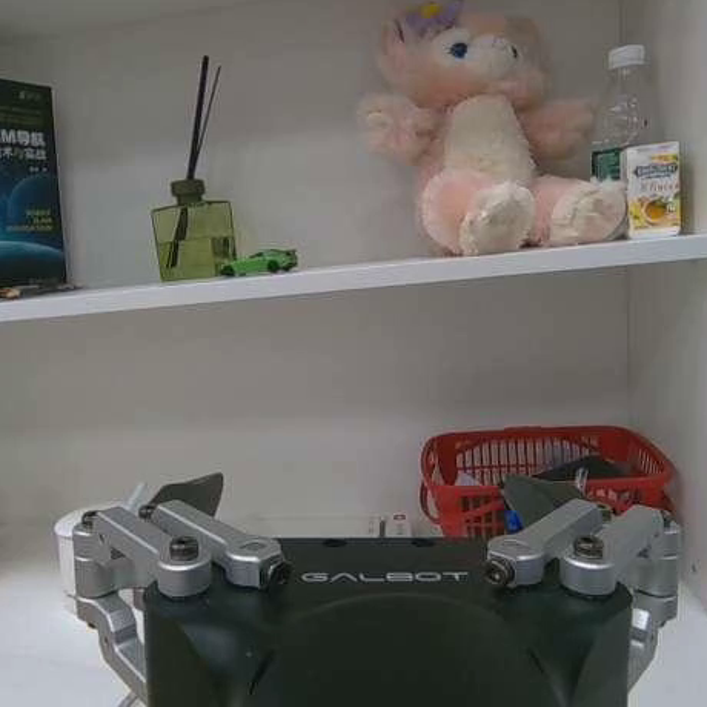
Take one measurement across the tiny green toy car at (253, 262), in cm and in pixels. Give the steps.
True size ≈ 3.1 cm
Edge pixels: (222, 265), (298, 258)
Apparent size = √((298 − 222)² + (265 − 258)²) = 76 px
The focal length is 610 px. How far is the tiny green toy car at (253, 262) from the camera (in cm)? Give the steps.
Depth = focal length × true size / apparent size = 610 × 3.1 / 76 = 24.9 cm
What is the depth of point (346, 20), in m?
0.276
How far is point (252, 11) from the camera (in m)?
0.282
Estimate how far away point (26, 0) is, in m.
0.262
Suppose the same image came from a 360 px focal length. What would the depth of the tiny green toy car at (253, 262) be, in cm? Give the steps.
Depth = focal length × true size / apparent size = 360 × 3.1 / 76 = 14.7 cm
